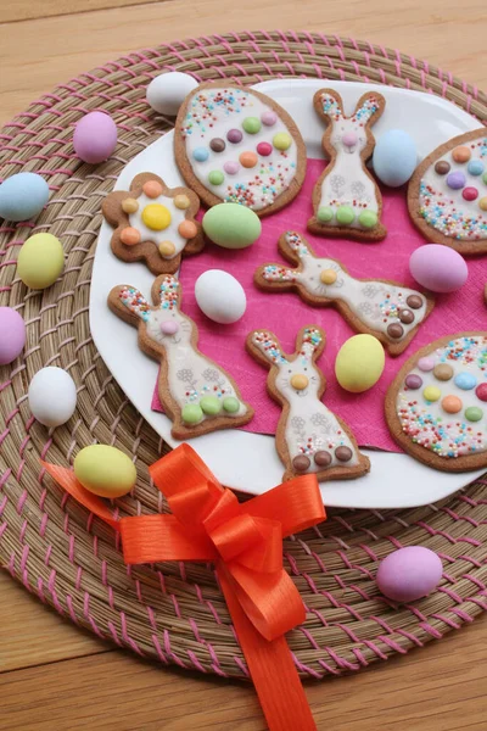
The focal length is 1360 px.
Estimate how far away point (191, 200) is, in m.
0.826
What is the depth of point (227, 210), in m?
0.808
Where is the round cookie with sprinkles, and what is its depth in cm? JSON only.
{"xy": [239, 148], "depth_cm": 84.1}
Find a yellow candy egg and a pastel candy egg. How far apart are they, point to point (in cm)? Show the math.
Yellow candy egg: pixel (105, 470), depth ≈ 76.1 cm
Pastel candy egg: pixel (409, 574), depth ≈ 75.2 cm
Offset in the image plane ≈ 17.8 cm
Depth offset = 76.1 - 75.2 = 0.9 cm
Straight-line distance = √(offset in the image plane² + depth offset²) = √(17.8² + 0.9²) = 17.8 cm
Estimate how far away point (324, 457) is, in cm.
76.0
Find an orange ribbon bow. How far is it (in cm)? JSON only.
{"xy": [233, 562], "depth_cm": 75.1}
